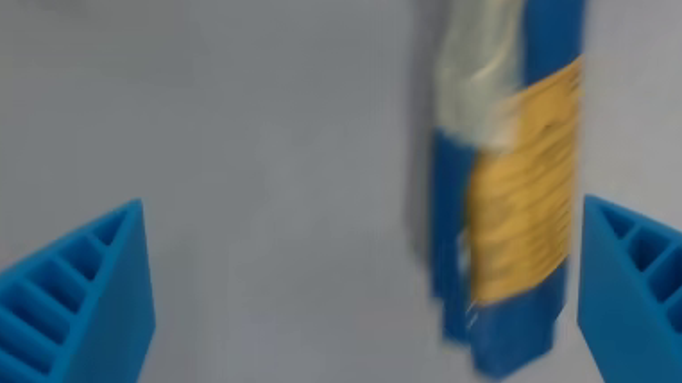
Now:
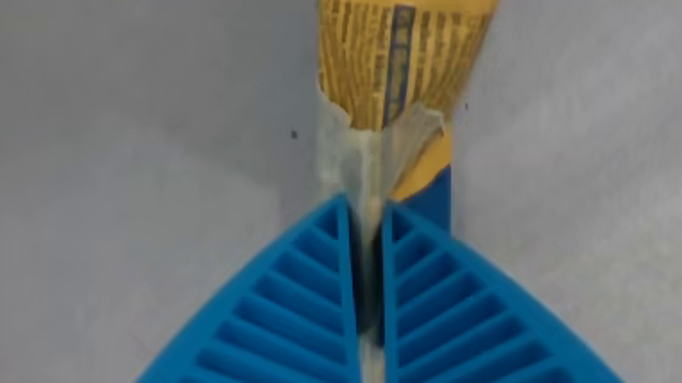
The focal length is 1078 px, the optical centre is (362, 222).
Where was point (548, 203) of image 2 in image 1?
out of view
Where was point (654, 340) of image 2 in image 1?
out of view
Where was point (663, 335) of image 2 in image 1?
out of view
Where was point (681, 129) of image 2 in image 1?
out of view
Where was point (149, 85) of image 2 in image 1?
out of view
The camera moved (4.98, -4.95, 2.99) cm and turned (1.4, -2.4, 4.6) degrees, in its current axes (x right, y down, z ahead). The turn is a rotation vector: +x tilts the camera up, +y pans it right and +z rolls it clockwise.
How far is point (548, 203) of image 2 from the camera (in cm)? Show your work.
In image 1: out of view, so can't triangulate
Estimated depth ≈ 23.0 cm
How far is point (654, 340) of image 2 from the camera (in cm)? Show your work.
In image 1: out of view, so can't triangulate
Estimated depth ≈ 24.2 cm
